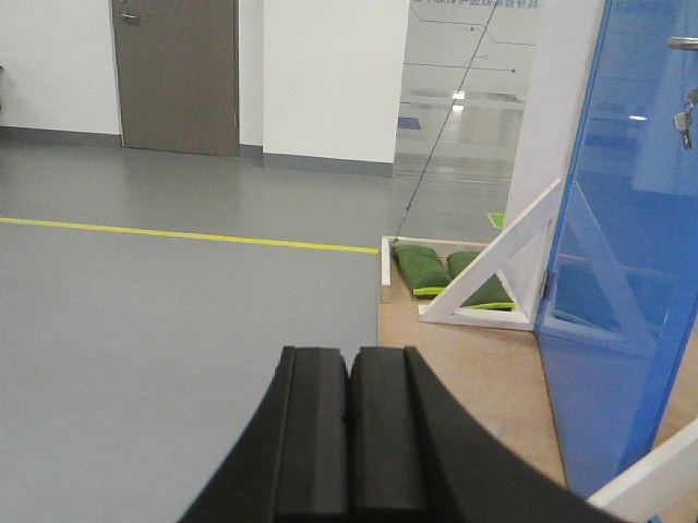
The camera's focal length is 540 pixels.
[request] So how far away from us is the surface at column 100, row 236 in this picture (m)? Just the number.
[reply] 2.55
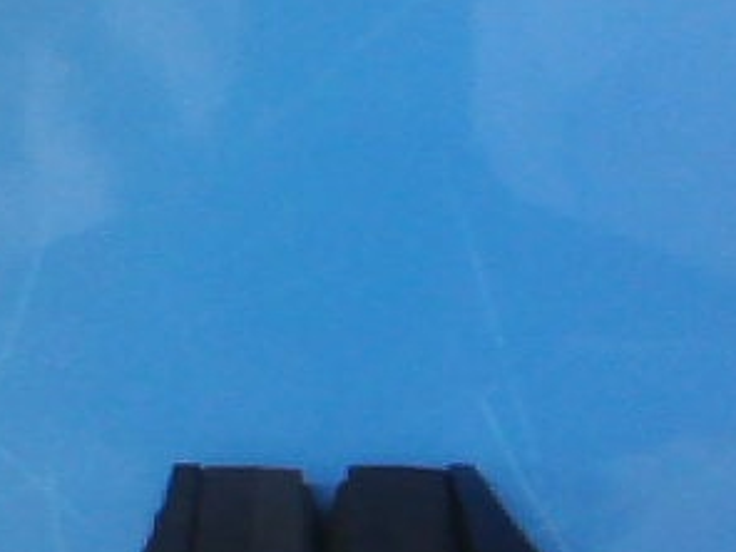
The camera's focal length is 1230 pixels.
[request] So how far away from us is the glossy door panel @ column 324, row 50 in this picture (m)? Just the number.
[reply] 0.12
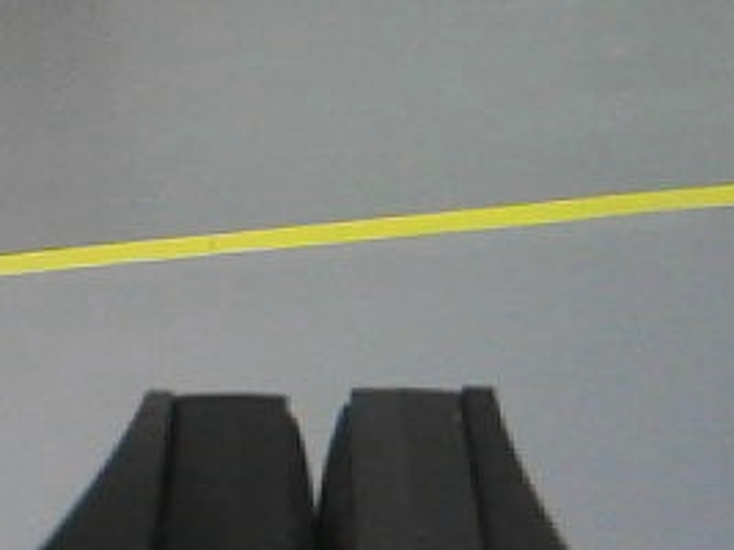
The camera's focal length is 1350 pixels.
[request] So how far away from us is the surface at column 534, row 1 in this picture (m)? Just the number.
[reply] 2.50
